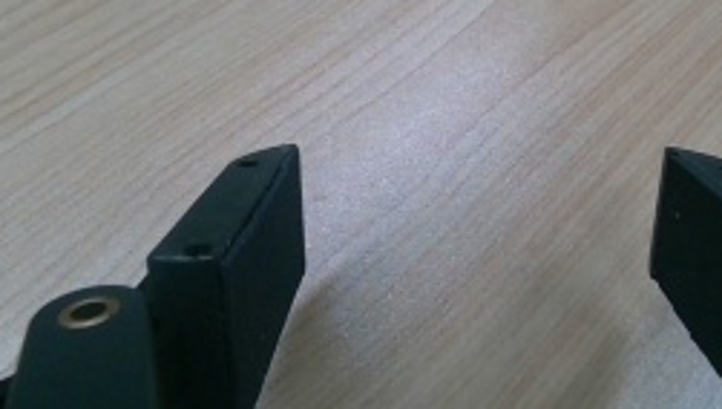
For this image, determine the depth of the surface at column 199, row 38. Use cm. In this image, the depth of the surface at column 199, row 38 is roughly 14.4 cm.
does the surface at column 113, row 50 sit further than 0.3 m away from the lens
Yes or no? no
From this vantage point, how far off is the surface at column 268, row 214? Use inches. From where the picture was taken, the surface at column 268, row 214 is about 3.2 in away.
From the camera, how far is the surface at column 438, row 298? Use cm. The surface at column 438, row 298 appears at a camera distance of 11.4 cm.
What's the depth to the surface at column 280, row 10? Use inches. From where the picture was taken, the surface at column 280, row 10 is about 5.8 in away.
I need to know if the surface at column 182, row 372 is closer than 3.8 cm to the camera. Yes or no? no
